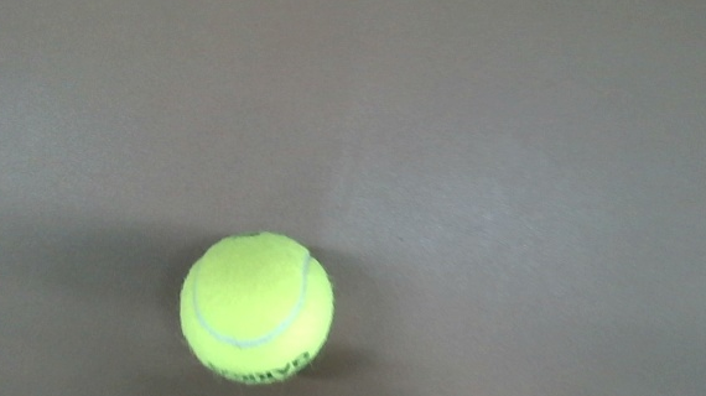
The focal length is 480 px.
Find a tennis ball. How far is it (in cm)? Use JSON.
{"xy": [257, 307], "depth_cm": 18.7}
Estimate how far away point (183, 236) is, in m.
0.251
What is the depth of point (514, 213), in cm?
25.3
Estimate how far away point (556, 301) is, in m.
0.252
